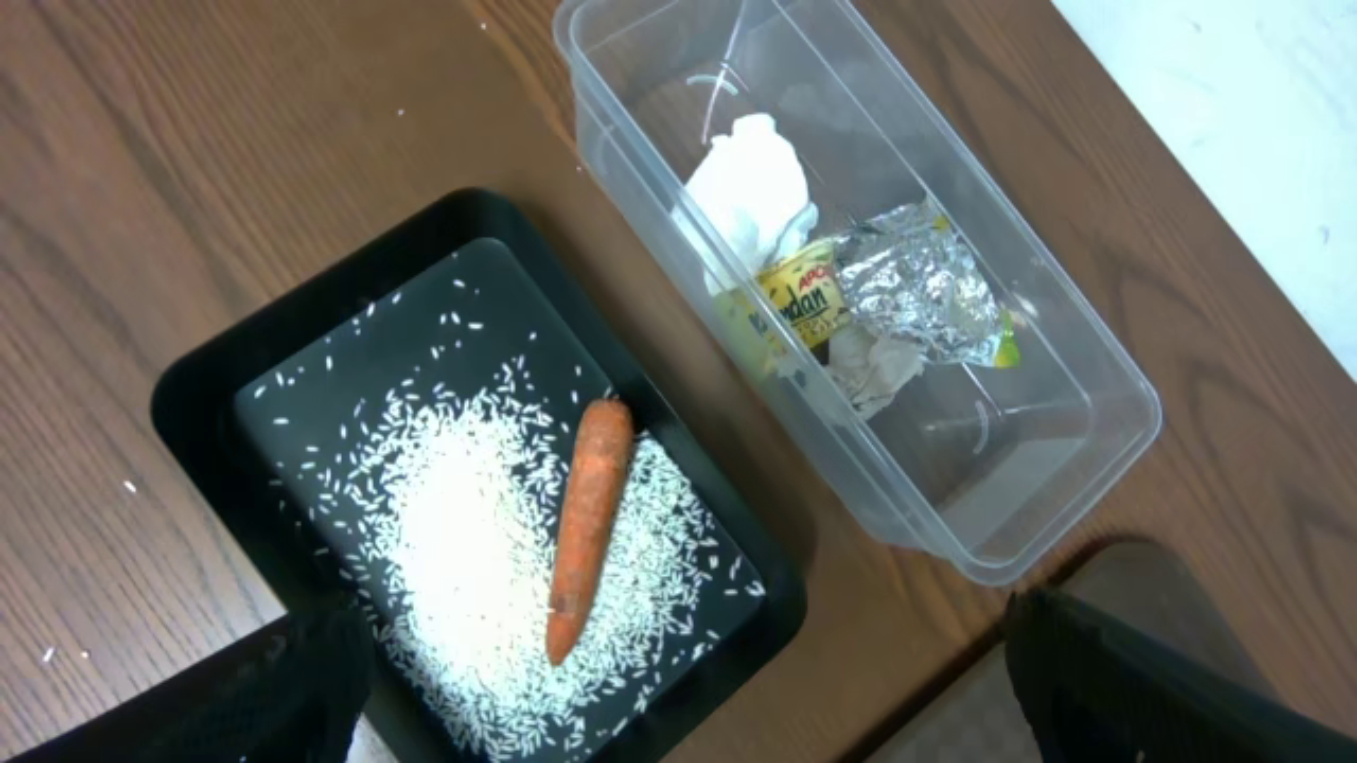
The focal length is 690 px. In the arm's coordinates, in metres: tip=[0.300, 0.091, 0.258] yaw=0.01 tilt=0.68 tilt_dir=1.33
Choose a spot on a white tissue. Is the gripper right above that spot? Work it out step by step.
White tissue: pixel (747, 183)
Going straight down, the gripper lands at: (574, 551)
Gap right in the picture ≈ 0.084 m
Gap up in the picture ≈ 0.197 m
Picture right, in the arm's axes = (cos(yaw), sin(yaw)) = (cos(0.01), sin(0.01)) = (1.000, 0.010)
Picture up, in the arm's axes = (-sin(yaw), cos(yaw)) = (-0.010, 1.000)
Move = gap right * picture right + gap up * picture up = 0.084 * (1.000, 0.010) + 0.197 * (-0.010, 1.000) = (0.082, 0.198) m
New position = tip + move = (0.300, 0.091) + (0.082, 0.198) = (0.382, 0.289) m
Length of the move = sqrt(0.082^2 + 0.198^2) = 0.214 m
Lined up (within 0.02 m)? 0.214 >= 0.02, so no
